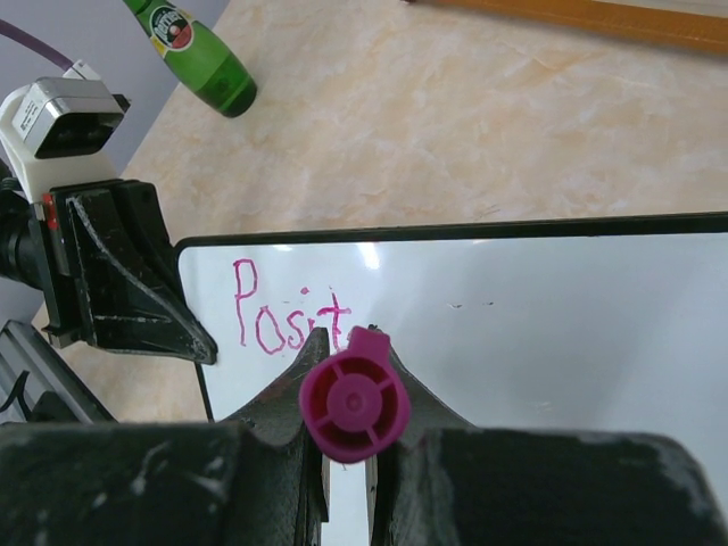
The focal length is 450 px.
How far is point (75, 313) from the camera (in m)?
0.278
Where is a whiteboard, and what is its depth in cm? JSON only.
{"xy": [537, 332], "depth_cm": 16.3}
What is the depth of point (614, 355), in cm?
15.1
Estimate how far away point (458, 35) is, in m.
0.422
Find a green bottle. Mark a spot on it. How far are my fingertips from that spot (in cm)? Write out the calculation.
Where the fingertips would meet: at (352, 337), depth ≈ 14.9 cm
Green bottle: at (198, 57), depth ≈ 49.0 cm
Forward = object depth − fingertip depth = 49.0 − 14.9 = 34.1 cm
Right of the fingertips ≈ -18.0 cm
Down from the fingertips ≈ -26.3 cm
Total distance = √(forward² + right² + down²) = √(34.1² + (-18.0)² + (-26.3)²) = 46.7 cm
